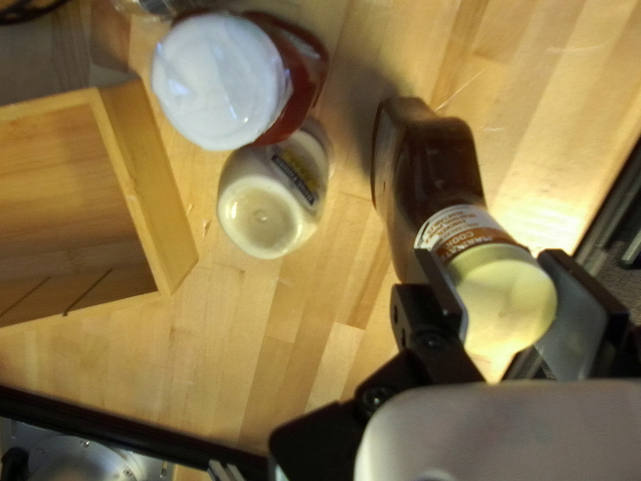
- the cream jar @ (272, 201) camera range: 0.216 m
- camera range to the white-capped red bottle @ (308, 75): 0.224 m
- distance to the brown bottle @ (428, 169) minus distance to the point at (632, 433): 0.132 m
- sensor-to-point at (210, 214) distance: 0.372 m
